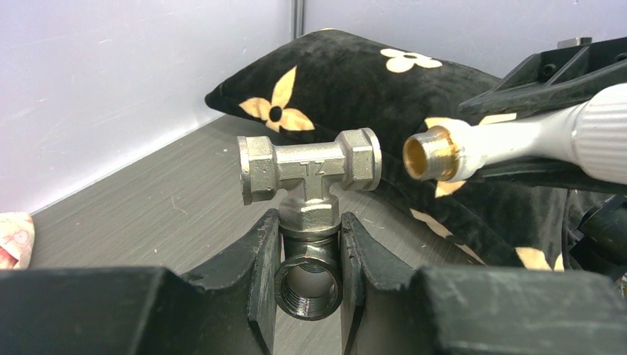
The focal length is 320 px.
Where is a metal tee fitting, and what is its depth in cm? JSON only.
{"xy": [303, 168], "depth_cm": 11.9}
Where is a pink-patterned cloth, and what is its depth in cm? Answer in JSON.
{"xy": [16, 221], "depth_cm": 45.0}
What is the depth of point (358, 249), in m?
0.097
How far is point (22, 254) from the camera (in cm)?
41.8
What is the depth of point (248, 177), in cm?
11.1
